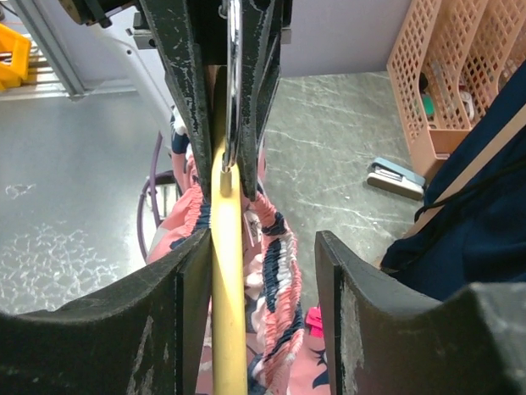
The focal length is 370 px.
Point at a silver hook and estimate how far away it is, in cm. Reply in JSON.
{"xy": [235, 15], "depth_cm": 13.0}
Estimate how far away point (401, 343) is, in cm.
5.0
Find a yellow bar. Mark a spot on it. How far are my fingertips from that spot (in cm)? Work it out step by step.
Where the fingertips would meet: pixel (266, 236), depth ≈ 14.9 cm
Yellow bar: pixel (227, 289), depth ≈ 12.9 cm
Ahead = object depth − fingertip depth = 12.9 − 14.9 = -2.0 cm
Right of the fingertips ≈ -1.3 cm
Down from the fingertips ≈ 1.6 cm
Total distance = √(ahead² + right² + down²) = √((-2.0)² + (-1.3)² + 1.6²) = 2.9 cm
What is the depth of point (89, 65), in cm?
73.2
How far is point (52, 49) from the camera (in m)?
0.667
